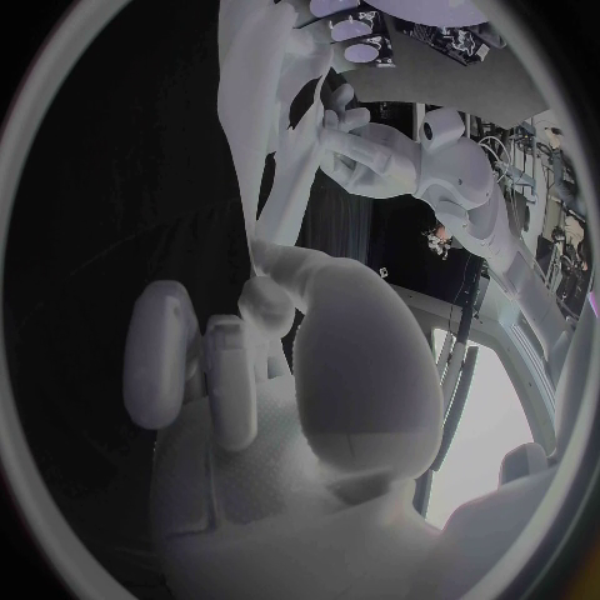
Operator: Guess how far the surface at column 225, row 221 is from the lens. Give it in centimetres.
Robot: 51.5
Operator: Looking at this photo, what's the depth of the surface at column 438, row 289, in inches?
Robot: 88.2
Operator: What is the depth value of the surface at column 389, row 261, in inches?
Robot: 104.9
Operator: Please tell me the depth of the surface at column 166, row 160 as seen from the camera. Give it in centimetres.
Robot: 30.8
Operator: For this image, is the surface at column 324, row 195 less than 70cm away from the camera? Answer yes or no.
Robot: No
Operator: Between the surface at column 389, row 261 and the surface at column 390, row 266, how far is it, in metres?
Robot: 0.080
